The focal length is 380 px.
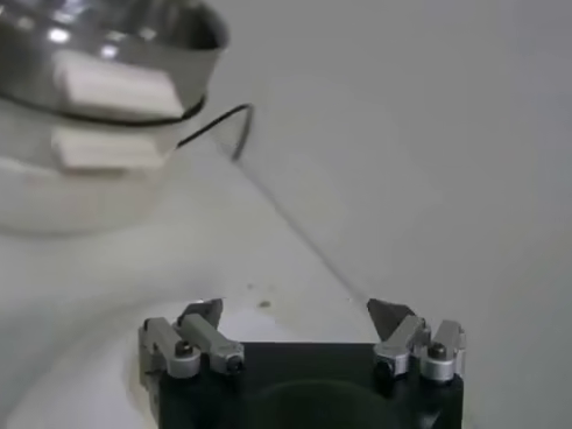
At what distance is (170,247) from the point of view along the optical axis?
0.408 metres

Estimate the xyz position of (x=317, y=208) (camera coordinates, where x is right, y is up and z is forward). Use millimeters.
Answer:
(46, 9, 566)

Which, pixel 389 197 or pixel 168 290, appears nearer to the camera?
pixel 168 290

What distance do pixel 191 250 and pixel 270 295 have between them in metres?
0.103

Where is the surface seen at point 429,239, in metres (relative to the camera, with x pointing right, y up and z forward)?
(0.170, -0.030, 0.454)

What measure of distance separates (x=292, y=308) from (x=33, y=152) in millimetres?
299

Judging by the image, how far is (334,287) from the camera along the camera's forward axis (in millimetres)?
499

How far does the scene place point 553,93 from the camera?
0.358 metres

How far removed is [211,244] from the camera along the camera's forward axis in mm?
440

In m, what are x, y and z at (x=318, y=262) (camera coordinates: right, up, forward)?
(0.043, -0.065, 0.513)

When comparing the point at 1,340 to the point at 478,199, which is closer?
the point at 1,340

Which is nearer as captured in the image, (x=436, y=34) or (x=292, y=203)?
(x=436, y=34)

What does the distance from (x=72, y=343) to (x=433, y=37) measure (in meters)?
0.472

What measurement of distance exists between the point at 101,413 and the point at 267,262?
0.779ft

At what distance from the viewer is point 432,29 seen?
0.436 meters

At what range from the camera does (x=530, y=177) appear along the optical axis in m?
0.377

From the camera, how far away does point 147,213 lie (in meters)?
0.417

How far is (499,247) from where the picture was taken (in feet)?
1.324

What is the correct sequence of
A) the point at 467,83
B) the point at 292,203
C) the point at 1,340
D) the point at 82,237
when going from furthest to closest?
the point at 292,203
the point at 467,83
the point at 82,237
the point at 1,340

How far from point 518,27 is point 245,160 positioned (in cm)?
36.7

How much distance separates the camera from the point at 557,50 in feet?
1.159

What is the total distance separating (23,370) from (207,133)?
390 millimetres

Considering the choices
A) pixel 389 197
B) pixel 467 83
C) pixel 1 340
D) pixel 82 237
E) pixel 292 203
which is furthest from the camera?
pixel 292 203
